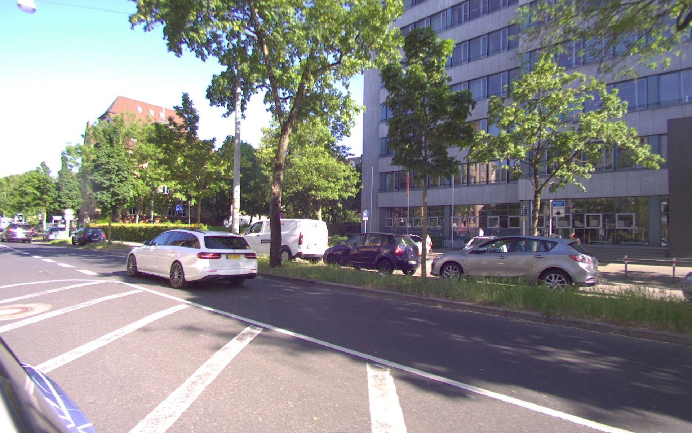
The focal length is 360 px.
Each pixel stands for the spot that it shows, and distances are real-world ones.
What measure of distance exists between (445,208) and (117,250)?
27138 mm

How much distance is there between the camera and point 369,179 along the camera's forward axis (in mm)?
40875

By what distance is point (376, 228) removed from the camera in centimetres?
4005

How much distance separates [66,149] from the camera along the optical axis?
126 feet

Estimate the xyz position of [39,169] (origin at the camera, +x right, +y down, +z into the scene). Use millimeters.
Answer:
(-32972, -4930, 39333)

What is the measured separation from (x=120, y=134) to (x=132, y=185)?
3.51 meters

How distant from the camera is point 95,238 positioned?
2810cm

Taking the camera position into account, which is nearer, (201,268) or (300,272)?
(201,268)

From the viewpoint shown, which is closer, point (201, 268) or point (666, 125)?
point (201, 268)

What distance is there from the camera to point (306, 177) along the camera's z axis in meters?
29.1

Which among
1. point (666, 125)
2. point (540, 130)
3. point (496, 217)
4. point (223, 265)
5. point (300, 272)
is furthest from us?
point (496, 217)

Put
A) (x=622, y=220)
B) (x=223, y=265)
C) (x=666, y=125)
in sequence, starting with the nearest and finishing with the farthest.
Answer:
(x=223, y=265) → (x=666, y=125) → (x=622, y=220)

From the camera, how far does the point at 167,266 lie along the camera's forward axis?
923 cm

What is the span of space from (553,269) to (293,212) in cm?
6543

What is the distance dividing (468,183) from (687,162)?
50.3 feet

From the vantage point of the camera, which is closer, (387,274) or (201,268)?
(201,268)

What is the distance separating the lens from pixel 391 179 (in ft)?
133

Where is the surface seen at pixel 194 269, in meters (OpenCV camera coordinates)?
(-3.40, 1.22, 8.34)

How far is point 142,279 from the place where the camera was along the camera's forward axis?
33.3 feet

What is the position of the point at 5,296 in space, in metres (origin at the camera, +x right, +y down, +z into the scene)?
(-6.86, 1.62, 7.36)

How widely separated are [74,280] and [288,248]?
25.6 ft

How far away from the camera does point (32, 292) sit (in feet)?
25.6

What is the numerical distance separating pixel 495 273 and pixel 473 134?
143 inches
